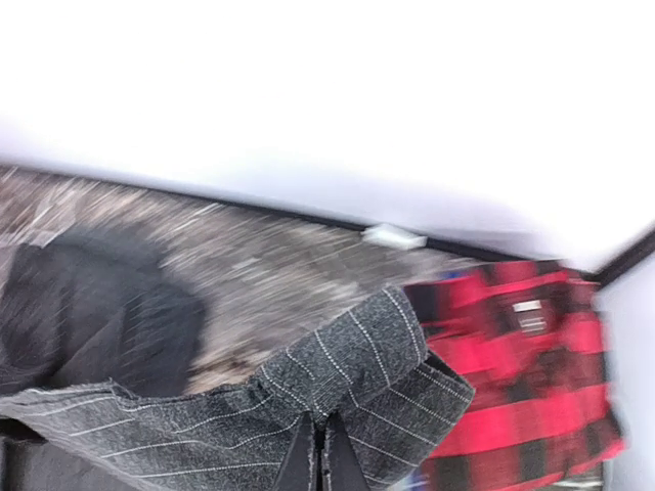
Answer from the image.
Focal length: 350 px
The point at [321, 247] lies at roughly 41.2 centimetres from the camera.
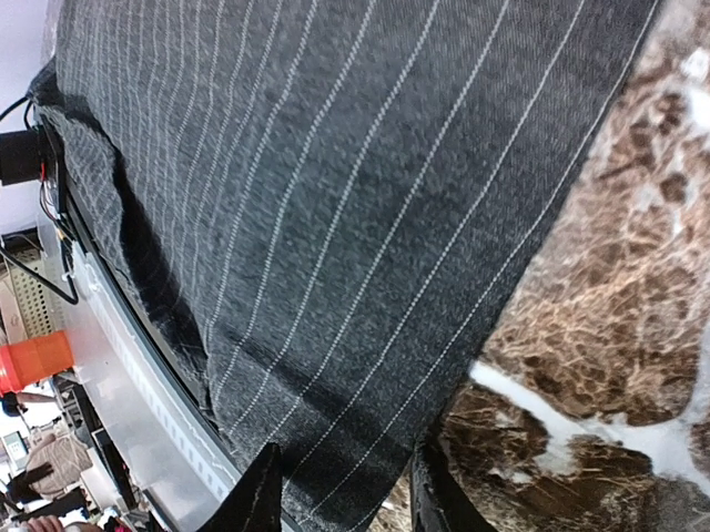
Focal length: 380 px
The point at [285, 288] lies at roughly 10.9 centimetres from the camera.
